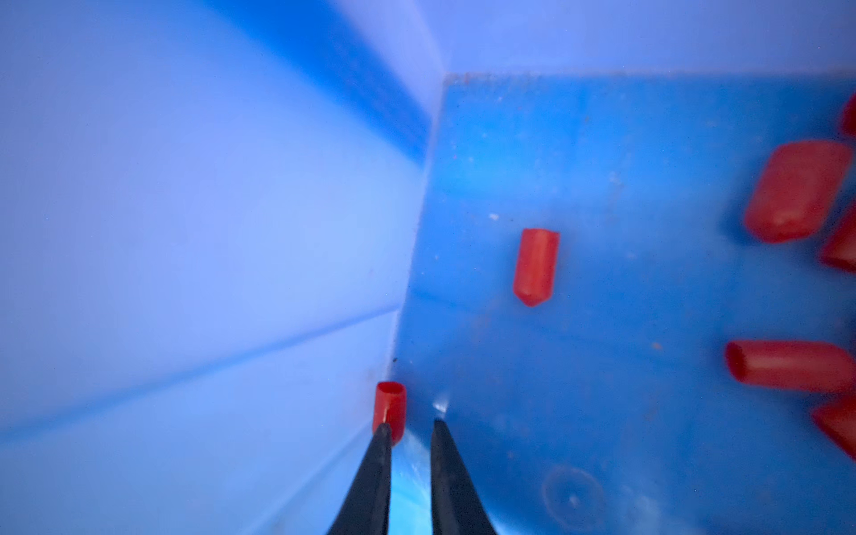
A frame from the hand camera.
Looking at the screw protection sleeves, how wide is it in cm?

1.1

Looking at this photo, what's the depth of the screw protection sleeves in cm?

8.5

What's the real length of the screw protection sleeves, longest dimension in cm?

2.2

